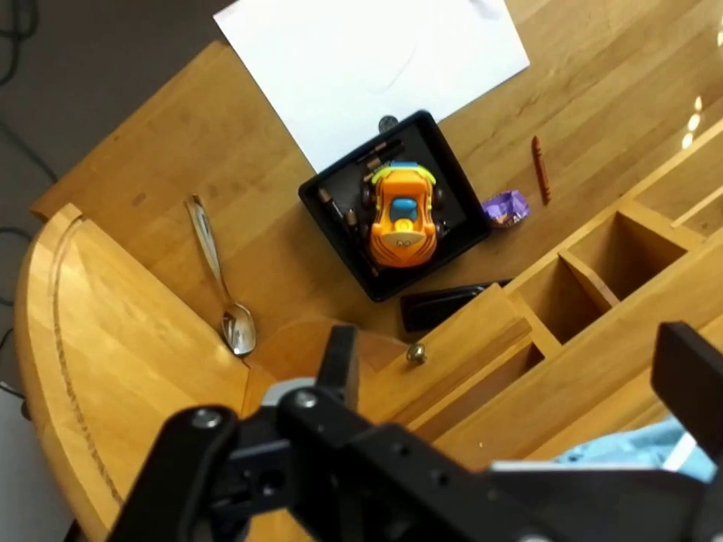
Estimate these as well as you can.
> is the surface at (663, 412) more distant from the lens than the surface at (578, 242)
(yes/no)
no
> Depth comparison between the toy and the surface at (10, 370): which is farther? (Use "none" if it's out of view.)
the surface at (10, 370)
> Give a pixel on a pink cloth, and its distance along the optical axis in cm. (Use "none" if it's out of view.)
none
> Find any tray. Give the pixel, then the depth in cm. (Use "none" if it's out of view.)
(459, 191), 66.1 cm
> Order the surface at (506, 183) and the surface at (193, 515) by distance to the camera: which is closest?
the surface at (193, 515)
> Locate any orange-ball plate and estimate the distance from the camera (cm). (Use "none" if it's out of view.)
none
